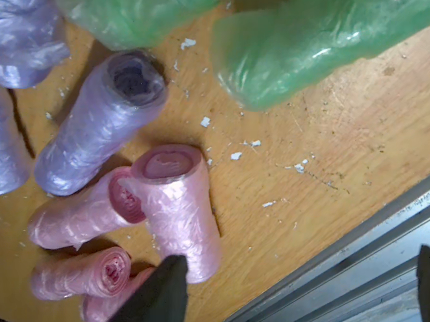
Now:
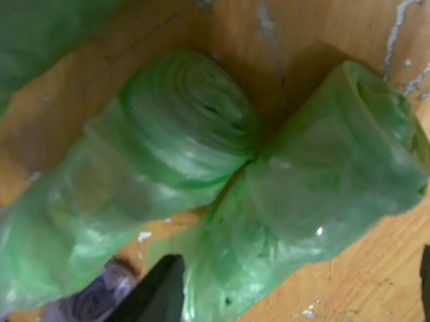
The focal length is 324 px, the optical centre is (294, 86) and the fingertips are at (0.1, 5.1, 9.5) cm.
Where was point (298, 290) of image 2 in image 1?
[300, 139]
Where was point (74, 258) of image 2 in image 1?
[161, 0]
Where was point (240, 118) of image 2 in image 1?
out of view
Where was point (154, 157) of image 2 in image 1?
out of view
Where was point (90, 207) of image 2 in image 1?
out of view
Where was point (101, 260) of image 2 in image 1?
[175, 18]
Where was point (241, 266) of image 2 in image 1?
[305, 39]
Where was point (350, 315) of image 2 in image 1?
[335, 179]
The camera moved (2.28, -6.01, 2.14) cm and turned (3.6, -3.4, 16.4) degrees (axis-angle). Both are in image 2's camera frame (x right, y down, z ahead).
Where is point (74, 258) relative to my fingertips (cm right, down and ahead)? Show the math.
In image 1: (161, 0)
Lens distortion: small, but non-square pixels can throw off triangulation
Depth by eye ≈ 10.1 cm
Right of the camera ≈ -6.9 cm
Down from the camera ≈ 5.0 cm
Offset = (right, down, depth) − fingertips = (-6.9, 5.0, 10.1) − (0.1, 5.1, 9.5) = (-7.0, -0.1, 0.6) cm
If I closed now, would that point be between the fingertips? no
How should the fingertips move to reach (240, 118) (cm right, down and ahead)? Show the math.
In image 1: out of view, so can't triangulate
Depth by eye ≈ 9.0 cm
Right of the camera = (x − centre x) × depth ÷ focal length = (240 − 294) × 9.0 ÷ 324 = -1.5 cm
Down from the camera = (y − centre y) × depth ÷ focal length = (118 − 86) × 9.0 ÷ 324 = 0.9 cm
Offset = (right, down, depth) − fingertips = (-1.5, 0.9, 9.0) − (0.1, 5.1, 9.5) = (-1.6, -4.2, -0.5) cm
If I closed now, would that point be between the fingertips? no
